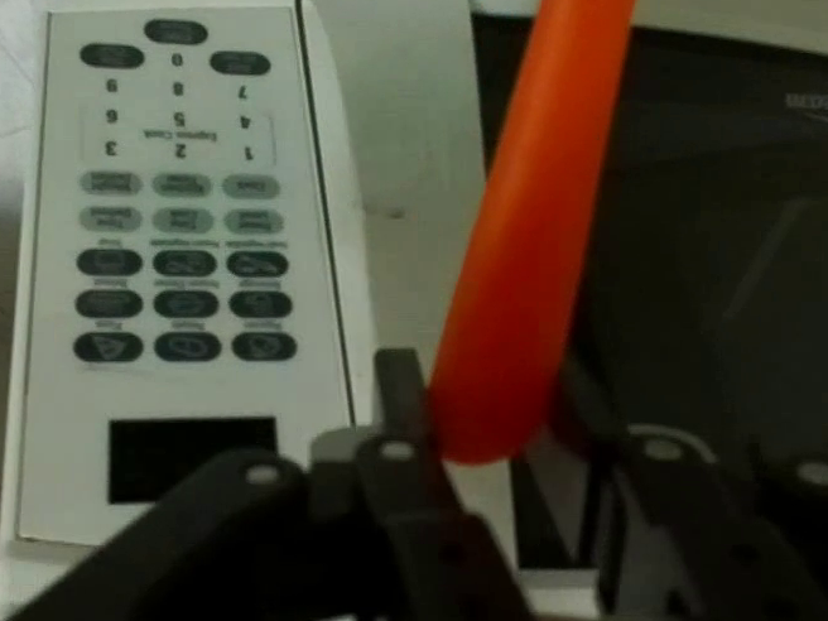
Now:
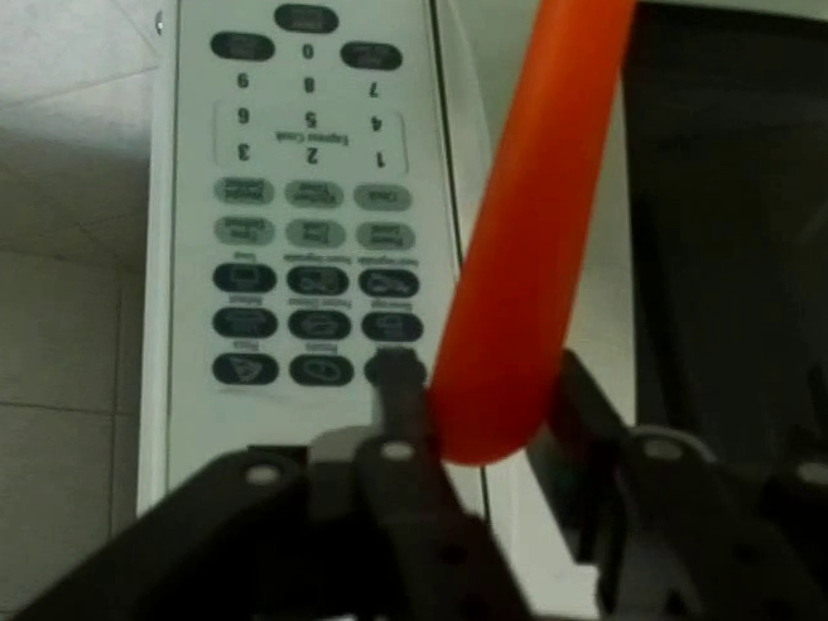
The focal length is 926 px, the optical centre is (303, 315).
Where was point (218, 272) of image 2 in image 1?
[83, 257]
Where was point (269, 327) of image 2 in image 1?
[134, 307]
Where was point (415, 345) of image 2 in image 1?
[284, 321]
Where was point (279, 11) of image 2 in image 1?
[149, 26]
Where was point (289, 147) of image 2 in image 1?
[157, 143]
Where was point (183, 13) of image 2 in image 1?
[53, 27]
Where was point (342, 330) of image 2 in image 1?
[209, 308]
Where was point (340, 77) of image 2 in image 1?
[209, 82]
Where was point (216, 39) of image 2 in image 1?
[85, 50]
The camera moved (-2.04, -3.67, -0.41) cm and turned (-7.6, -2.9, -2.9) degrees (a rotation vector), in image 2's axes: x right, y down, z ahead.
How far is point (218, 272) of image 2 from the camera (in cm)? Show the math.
Same point in image 1: (83, 257)
Lens distortion: small
Corrected for the turn = (83, 257) rotated by (7.6, 2.9, 2.9) degrees = (135, 123)
Parallax in y = 123 - 272 = -149 px
Pixels from centre = 123 - 315 = -192 px
Depth = (focal length · move down - pixels from centre · move ahead) / parallax = (926 · (-3.67) - (-192) · (-0.41)) / (-149) = (-3398.42 - 78.72) / (-149) = -3477.14 / (-149) = 23.3 cm
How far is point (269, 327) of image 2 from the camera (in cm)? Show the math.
Same point in image 1: (134, 307)
Lens distortion: small
Corrected for the turn = (134, 307) rotated by (7.6, 2.9, 2.9) degrees = (184, 176)
Parallax in y = 176 - 327 = -151 px
Pixels from centre = 176 - 315 = -139 px
Depth = (focal length · move down - pixels from centre · move ahead) / parallax = (926 · (-3.67) - (-139) · (-0.41)) / (-151) = (-3398.42 - 56.99) / (-151) = -3455.41 / (-151) = 22.9 cm
